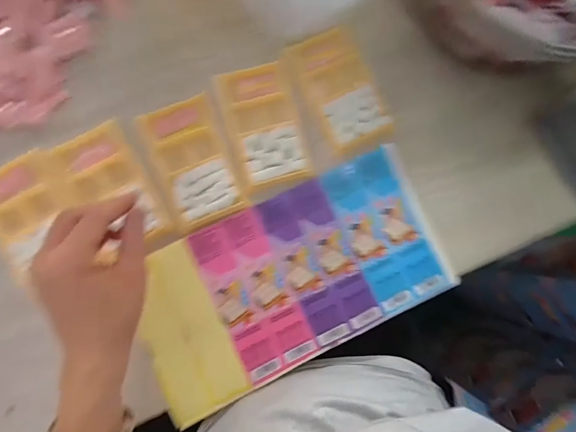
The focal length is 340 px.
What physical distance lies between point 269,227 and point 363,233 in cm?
10.6

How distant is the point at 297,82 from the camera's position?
0.382 meters

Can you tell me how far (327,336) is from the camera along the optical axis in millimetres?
371

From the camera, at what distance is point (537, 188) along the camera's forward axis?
41.2cm

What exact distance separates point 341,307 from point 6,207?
36.3 centimetres

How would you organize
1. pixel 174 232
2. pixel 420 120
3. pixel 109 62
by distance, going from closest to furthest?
pixel 174 232
pixel 109 62
pixel 420 120

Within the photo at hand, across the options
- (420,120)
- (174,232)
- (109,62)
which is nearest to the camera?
(174,232)

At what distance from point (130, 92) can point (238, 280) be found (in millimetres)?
255

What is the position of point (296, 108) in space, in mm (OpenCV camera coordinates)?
(9, -120, 382)

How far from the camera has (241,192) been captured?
1.211ft

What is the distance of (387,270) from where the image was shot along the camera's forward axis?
0.382m

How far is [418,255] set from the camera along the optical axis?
1.255 ft

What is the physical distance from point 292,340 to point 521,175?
33.5cm

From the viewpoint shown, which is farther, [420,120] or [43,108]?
[420,120]

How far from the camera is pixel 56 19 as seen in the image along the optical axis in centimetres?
37.5

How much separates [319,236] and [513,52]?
0.267 meters

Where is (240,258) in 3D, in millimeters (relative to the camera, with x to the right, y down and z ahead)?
(-51, 46, 373)

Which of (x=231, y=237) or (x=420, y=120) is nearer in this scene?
(x=231, y=237)

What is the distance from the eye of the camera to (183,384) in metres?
0.352

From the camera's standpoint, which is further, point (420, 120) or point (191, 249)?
point (420, 120)

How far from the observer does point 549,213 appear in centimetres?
41.0

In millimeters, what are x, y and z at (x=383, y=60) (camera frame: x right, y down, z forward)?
(116, -190, 421)

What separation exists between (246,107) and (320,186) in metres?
0.119
